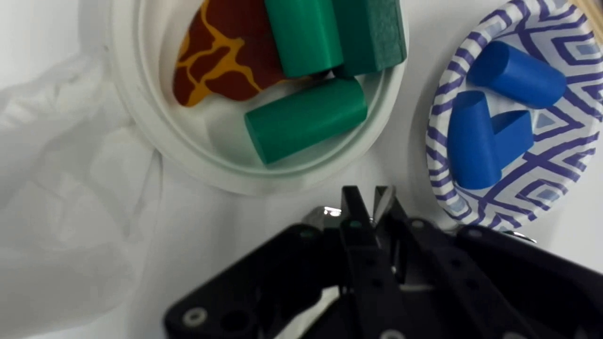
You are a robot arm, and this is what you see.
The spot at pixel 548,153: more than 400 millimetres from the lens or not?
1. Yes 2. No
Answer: 2.
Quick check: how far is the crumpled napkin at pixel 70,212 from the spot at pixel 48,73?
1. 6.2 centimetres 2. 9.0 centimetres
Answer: 1.
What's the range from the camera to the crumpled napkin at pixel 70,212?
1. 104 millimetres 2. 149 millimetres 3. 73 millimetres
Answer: 2.
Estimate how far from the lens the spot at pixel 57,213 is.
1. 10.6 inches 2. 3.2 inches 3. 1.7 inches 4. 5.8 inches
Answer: 4.
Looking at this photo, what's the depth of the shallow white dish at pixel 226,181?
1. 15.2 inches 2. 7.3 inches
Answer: 2.
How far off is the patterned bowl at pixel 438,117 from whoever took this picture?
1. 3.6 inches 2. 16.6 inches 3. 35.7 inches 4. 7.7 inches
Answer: 4.
